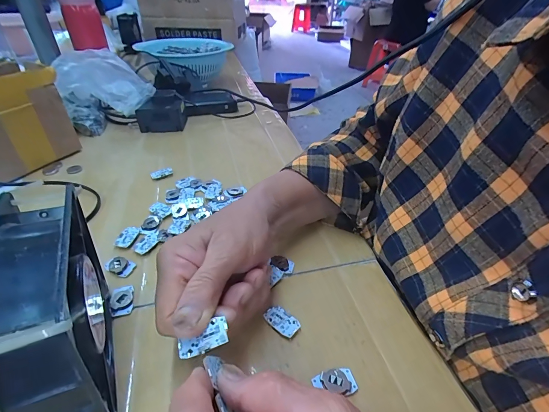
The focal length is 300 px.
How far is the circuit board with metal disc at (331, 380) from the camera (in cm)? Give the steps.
Opposite edges: (313, 377), (357, 390)
Actual size ≈ 3.3 cm
Size in the image = √((357 - 313)² + (390 - 377)²) = 46 px
Distance = focal length · actual size / size in the image = 300 · 3.3 / 46 = 21.5 cm
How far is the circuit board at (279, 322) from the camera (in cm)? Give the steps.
Opposite edges: (267, 309), (296, 333)
Actual size ≈ 3.1 cm
Size in the image = √((296 - 267)² + (333 - 309)²) = 38 px
Distance = focal length · actual size / size in the image = 300 · 3.1 / 38 = 24.5 cm
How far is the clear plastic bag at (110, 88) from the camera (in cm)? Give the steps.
Opposite edges: (74, 127), (151, 83)
Actual size ≈ 16.0 cm
Size in the image = √((151 - 74)² + (127 - 83)²) = 89 px
Distance = focal length · actual size / size in the image = 300 · 16.0 / 89 = 53.9 cm
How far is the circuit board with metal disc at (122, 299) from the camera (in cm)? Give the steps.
Opposite edges: (122, 287), (122, 316)
Actual size ≈ 2.6 cm
Size in the image = 316 - 287 = 29 px
Distance = focal length · actual size / size in the image = 300 · 2.6 / 29 = 26.9 cm
